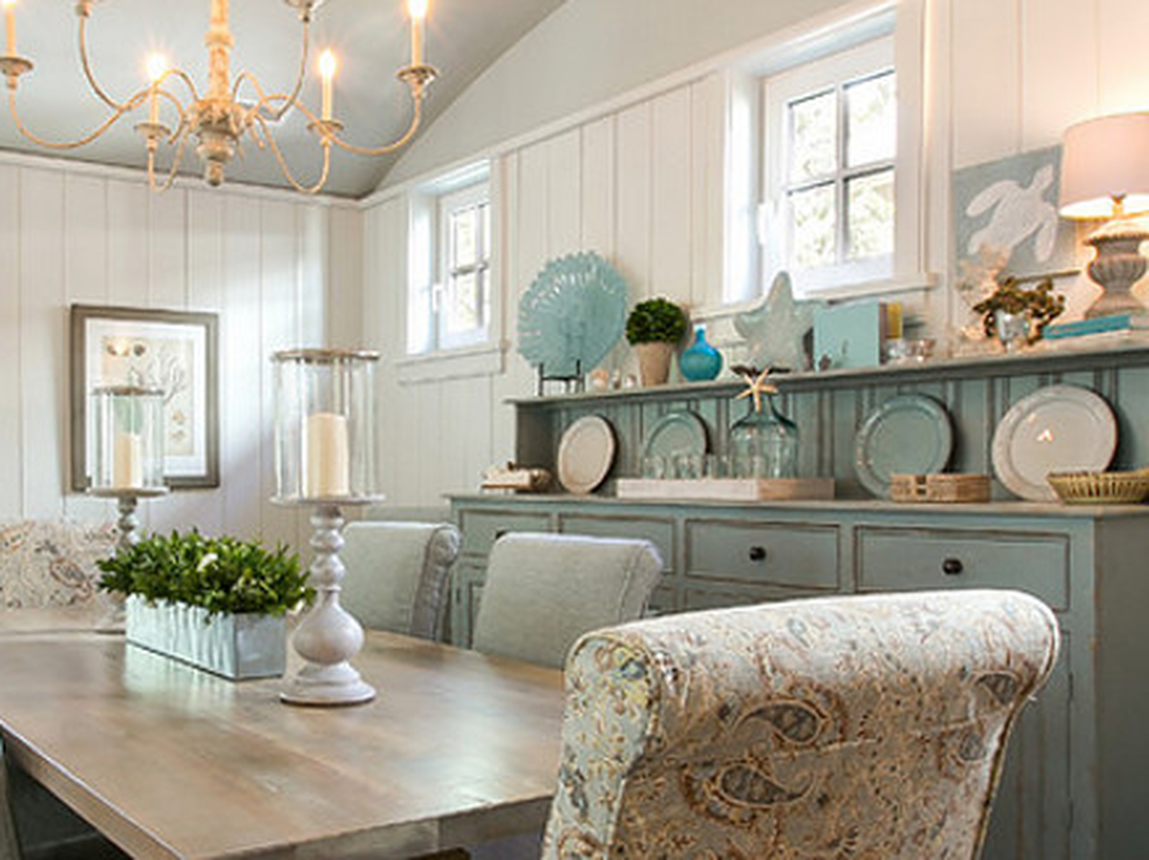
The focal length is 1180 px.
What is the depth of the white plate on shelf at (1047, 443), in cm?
249.6
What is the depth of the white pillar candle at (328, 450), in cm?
181.8
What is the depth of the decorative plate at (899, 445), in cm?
282.4
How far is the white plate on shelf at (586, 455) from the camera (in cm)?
374.8
